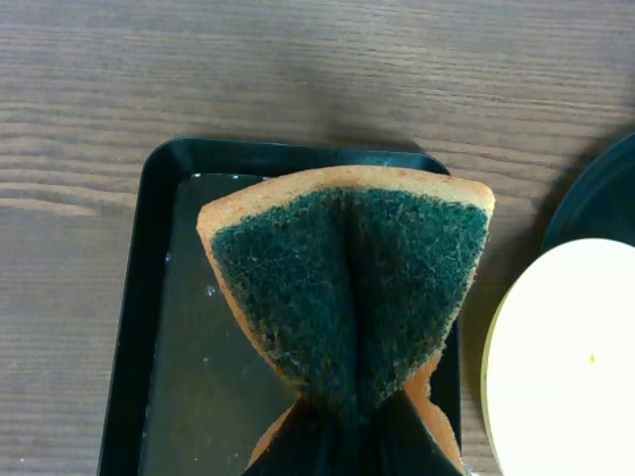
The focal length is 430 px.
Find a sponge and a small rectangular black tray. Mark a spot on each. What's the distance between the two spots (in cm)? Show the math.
Sponge: pixel (344, 245), depth: about 8.0 cm
Small rectangular black tray: pixel (197, 397), depth: about 25.8 cm
Difference across the image: about 13.2 cm
Depth difference = 25.8 - 8.0 = 17.8 cm
Distance = sqrt(difference across the image^2 + depth difference^2) = sqrt(13.2^2 + 17.8^2) = 22.2 cm
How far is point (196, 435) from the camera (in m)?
0.253
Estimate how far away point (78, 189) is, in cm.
28.0
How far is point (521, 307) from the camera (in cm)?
25.9
